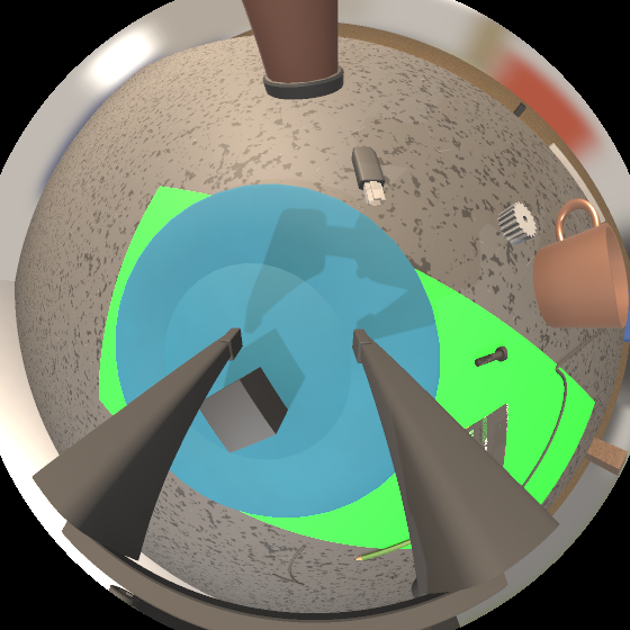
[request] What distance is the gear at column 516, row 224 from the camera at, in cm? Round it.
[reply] 10 cm
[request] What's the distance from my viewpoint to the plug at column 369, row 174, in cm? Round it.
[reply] 12 cm
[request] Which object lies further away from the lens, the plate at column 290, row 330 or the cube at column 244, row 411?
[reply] the plate
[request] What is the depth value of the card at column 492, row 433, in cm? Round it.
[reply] 12 cm
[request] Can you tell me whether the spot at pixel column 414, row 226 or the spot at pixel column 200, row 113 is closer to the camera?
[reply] the spot at pixel column 414, row 226
